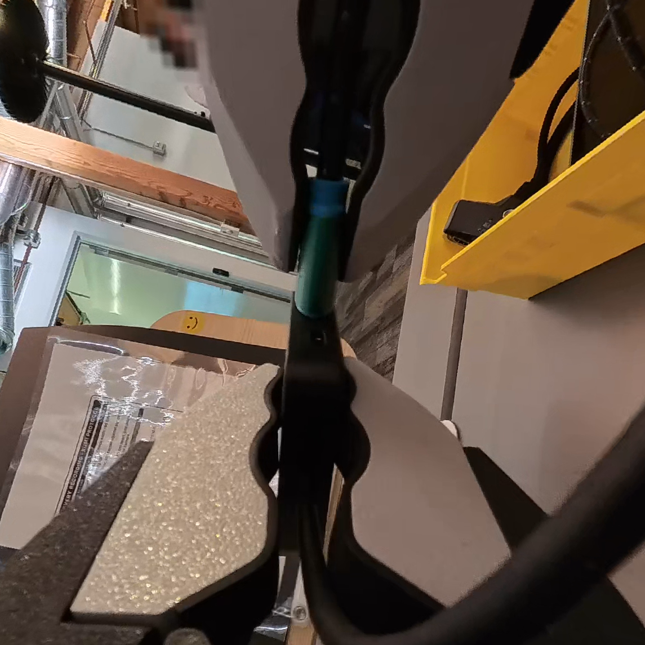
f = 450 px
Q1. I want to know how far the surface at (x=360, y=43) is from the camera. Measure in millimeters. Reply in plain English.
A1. I'd say 108 millimeters.

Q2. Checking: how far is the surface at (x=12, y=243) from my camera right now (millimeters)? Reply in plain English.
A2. Maybe 3521 millimeters.

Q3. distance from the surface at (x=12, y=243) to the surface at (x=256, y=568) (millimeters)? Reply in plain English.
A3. Roughly 4221 millimeters.

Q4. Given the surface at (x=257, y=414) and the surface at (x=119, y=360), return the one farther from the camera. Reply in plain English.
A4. The surface at (x=119, y=360), I'd say.

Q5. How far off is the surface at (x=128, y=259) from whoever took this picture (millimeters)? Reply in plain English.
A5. That's 4306 millimeters.

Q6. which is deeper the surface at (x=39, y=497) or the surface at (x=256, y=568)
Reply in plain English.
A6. The surface at (x=39, y=497), it's more distant.

